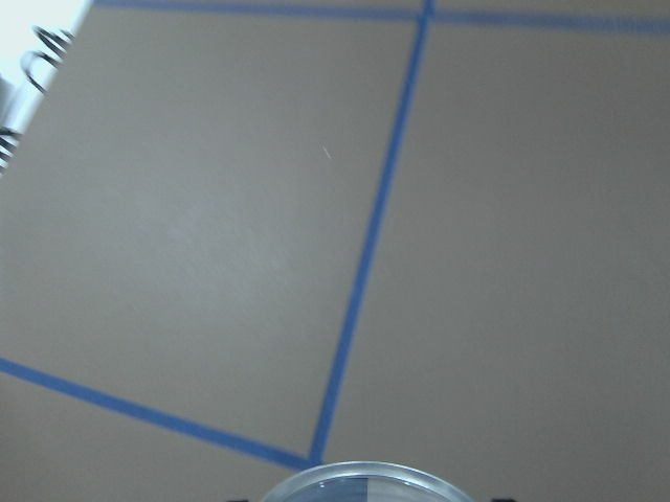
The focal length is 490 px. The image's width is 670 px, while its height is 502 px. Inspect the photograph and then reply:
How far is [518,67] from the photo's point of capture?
1.381ft

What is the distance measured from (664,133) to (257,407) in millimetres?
383

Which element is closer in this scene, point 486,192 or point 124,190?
point 486,192

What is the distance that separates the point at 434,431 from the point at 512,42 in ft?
1.102

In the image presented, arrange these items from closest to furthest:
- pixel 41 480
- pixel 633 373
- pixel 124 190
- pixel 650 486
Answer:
1. pixel 650 486
2. pixel 633 373
3. pixel 41 480
4. pixel 124 190

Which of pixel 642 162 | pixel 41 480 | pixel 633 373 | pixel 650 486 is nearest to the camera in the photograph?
pixel 650 486

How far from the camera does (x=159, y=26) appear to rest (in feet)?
1.772

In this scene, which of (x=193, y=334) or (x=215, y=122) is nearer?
(x=193, y=334)

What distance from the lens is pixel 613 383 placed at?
33.4cm

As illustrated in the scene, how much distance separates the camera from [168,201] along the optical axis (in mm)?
464

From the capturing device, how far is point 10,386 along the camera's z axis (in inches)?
17.11

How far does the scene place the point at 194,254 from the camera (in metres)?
0.437

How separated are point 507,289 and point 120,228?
35.3 centimetres

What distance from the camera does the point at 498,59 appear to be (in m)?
0.427

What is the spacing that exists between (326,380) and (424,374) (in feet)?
0.246

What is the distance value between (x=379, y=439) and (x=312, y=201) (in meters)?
0.202

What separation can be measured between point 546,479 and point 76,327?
0.402 metres

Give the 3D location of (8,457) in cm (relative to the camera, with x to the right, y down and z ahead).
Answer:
(-28.2, 17.7, 41.7)

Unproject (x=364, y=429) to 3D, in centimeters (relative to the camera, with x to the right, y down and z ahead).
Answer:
(2.2, 13.0, 35.8)

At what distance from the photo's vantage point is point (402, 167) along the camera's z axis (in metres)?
0.417

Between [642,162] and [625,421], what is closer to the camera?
[625,421]

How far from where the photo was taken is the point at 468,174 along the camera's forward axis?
0.402m

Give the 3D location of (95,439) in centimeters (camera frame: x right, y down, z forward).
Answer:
(-19.9, 15.5, 40.2)
